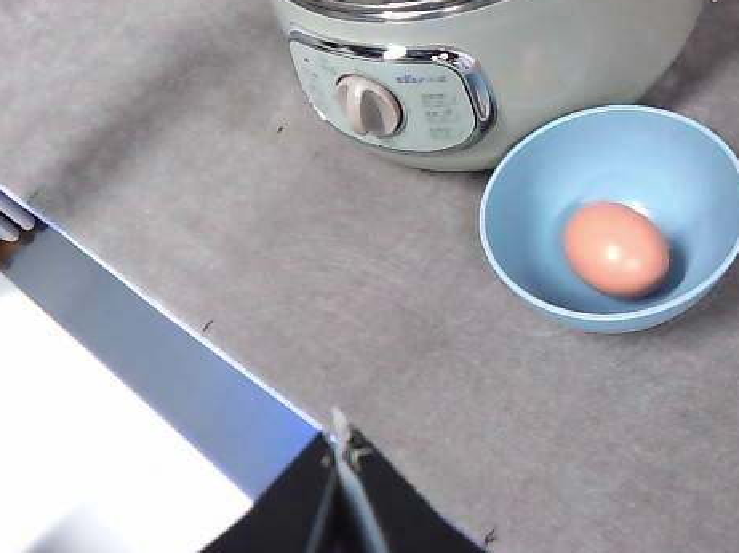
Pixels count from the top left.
**the camera and the egg located at (618, 246) more than 590 mm apart? Answer yes or no.**
No

**The egg located at (618, 246) to the surface at (106, 446), how far?**
Straight-line distance, the egg located at (618, 246) to the surface at (106, 446): 318 mm.

**How far do you reckon the surface at (91, 411) is from the surface at (715, 63)?**
The surface at (91, 411) and the surface at (715, 63) are 434 mm apart.

**distance from camera to the surface at (106, 446)?**
Looking through the camera, the surface at (106, 446) is about 438 mm away.

